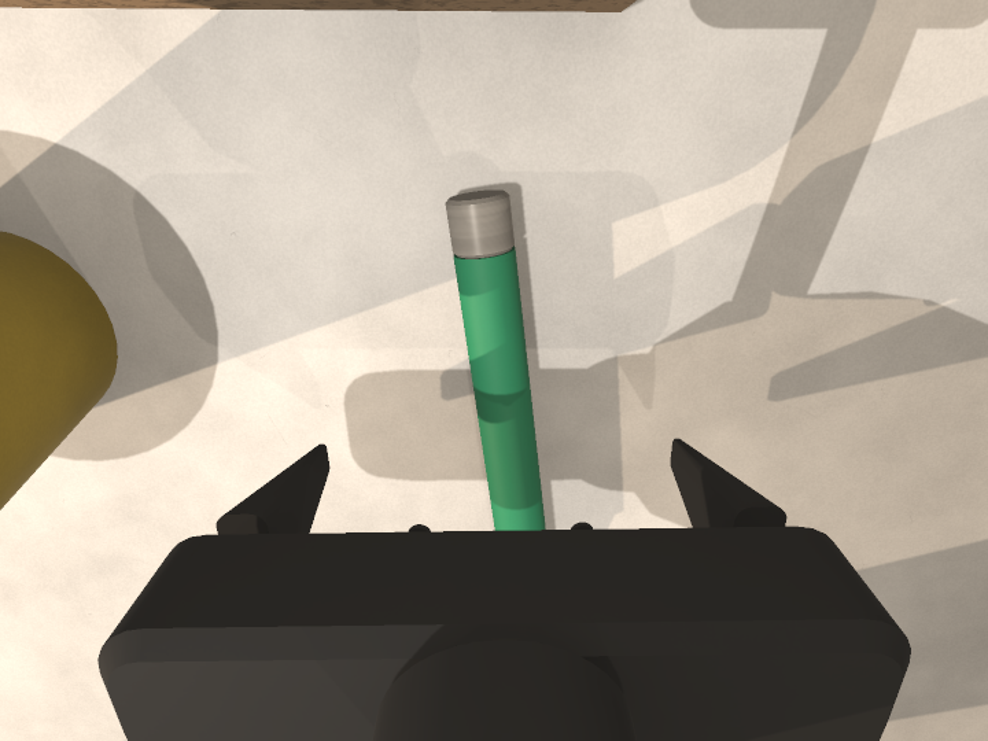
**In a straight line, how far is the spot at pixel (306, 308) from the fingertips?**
7.2 cm

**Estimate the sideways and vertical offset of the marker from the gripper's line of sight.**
left by 0.1 cm; up by 3.2 cm

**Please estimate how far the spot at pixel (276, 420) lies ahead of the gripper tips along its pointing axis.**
1.9 cm

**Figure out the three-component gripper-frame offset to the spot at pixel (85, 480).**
left by 14.2 cm; down by 2.3 cm; forward by 2.0 cm

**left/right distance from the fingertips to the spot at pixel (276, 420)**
left by 7.2 cm

